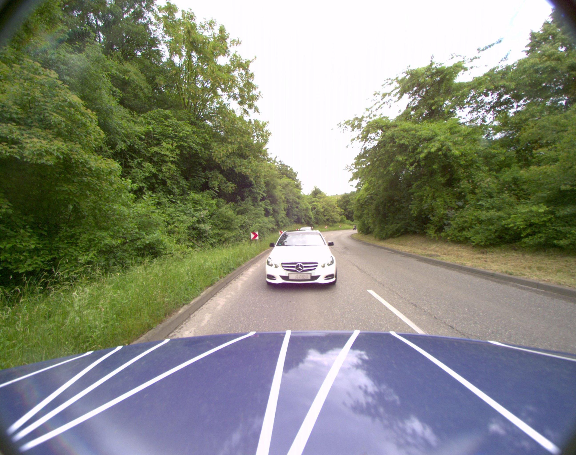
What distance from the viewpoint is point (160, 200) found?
8612 mm

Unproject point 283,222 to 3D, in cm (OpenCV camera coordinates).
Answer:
(-92, -120, 3244)

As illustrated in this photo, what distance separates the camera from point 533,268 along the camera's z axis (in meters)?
5.99

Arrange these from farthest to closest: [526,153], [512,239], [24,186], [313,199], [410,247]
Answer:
1. [313,199]
2. [410,247]
3. [526,153]
4. [512,239]
5. [24,186]

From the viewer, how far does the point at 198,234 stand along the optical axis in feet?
32.2

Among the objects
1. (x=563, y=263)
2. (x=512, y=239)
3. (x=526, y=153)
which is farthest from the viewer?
(x=526, y=153)

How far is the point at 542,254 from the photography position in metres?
6.33

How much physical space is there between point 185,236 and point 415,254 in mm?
10979

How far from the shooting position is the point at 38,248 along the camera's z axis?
359cm

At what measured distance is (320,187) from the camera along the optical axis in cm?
6265

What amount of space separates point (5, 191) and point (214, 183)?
9.12 meters

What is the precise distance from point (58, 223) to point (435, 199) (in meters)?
13.9

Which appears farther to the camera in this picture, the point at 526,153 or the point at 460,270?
the point at 526,153

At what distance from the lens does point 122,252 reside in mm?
6173

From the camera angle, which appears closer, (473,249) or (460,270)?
(460,270)

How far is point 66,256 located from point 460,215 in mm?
13601

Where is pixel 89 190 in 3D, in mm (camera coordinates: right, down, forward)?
(-3544, -695, 3581)

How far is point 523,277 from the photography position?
17.9 ft

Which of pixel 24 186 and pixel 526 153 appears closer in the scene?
pixel 24 186

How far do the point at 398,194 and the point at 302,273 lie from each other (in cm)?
1531

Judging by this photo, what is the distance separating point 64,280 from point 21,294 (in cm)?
54

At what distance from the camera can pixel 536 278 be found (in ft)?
17.3

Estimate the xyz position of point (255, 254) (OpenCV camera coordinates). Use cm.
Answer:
(-176, 126, 1051)
